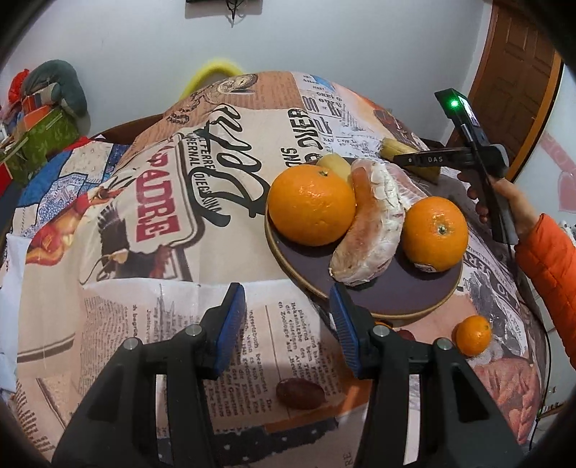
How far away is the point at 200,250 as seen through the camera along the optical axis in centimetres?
15.2

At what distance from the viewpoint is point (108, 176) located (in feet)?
1.65

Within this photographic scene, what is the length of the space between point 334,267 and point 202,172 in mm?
174

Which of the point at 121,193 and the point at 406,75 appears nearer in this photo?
the point at 121,193

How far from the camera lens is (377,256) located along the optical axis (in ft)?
0.43

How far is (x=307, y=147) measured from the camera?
0.974 feet

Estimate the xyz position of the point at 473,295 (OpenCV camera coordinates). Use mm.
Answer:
(177, 60, 151)

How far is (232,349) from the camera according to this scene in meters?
0.08

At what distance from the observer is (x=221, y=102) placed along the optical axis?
1.132 ft

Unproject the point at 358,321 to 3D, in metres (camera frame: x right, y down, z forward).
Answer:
(0.029, 0.037, 0.085)

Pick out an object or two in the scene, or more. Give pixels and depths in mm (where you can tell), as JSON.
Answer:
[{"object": "dark plate", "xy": [396, 292], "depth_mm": 150}, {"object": "small tangerine", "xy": [472, 335]}, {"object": "large pomelo segment", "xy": [371, 227], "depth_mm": 142}, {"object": "reddish-brown date", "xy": [300, 393], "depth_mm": 94}]

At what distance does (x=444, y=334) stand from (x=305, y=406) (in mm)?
120

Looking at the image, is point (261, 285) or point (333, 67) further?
point (333, 67)

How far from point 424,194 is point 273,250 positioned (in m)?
0.17

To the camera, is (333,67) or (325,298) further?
(333,67)

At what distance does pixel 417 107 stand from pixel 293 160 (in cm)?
185.5

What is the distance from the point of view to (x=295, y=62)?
3.378ft

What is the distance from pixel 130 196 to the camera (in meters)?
0.17
